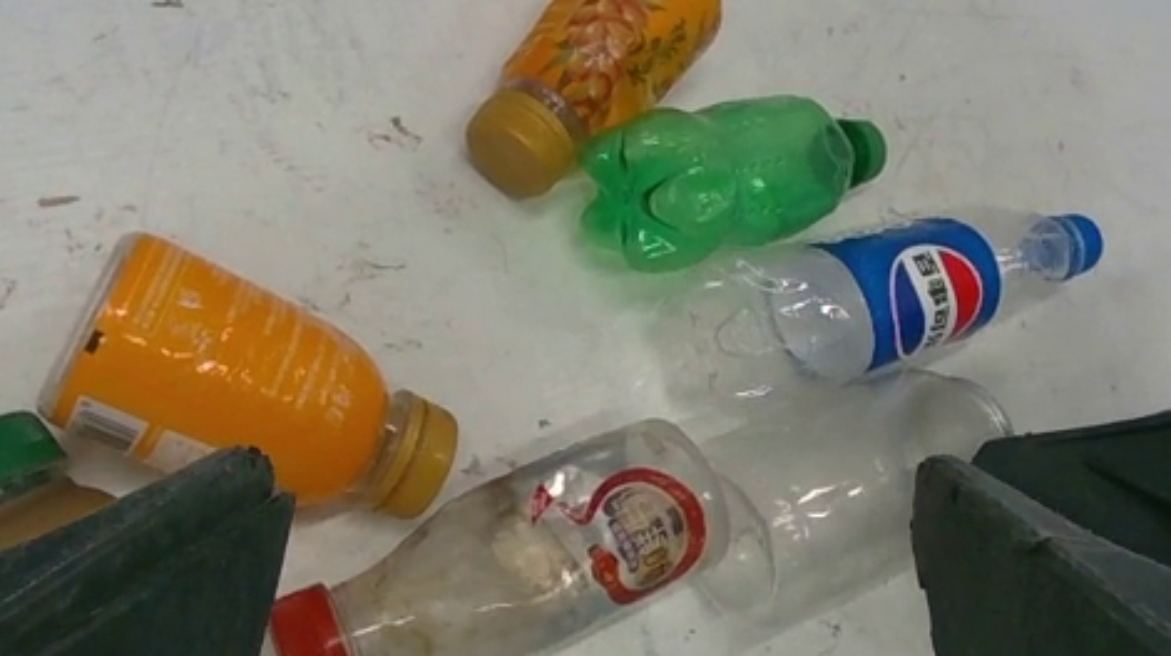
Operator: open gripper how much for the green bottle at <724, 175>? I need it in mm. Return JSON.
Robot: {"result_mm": 56}
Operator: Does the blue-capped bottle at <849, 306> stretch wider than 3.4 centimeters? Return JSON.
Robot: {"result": true}
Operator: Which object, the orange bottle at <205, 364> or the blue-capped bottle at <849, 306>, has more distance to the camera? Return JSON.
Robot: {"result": "blue-capped bottle"}
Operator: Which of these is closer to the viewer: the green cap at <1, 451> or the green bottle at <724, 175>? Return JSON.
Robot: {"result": "green cap"}
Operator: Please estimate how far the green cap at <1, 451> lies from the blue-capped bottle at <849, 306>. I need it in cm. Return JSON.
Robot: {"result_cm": 28.7}
